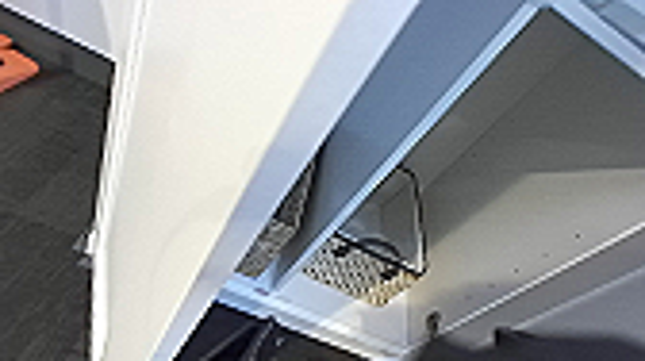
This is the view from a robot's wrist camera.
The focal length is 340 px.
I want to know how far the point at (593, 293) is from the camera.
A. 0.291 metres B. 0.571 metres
B.
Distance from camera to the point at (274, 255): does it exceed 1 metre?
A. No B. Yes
A.
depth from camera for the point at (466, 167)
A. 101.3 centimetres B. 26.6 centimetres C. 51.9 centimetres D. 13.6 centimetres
A.
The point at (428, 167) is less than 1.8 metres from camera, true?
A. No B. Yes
B.
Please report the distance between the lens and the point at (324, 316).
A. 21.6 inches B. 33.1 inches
B.
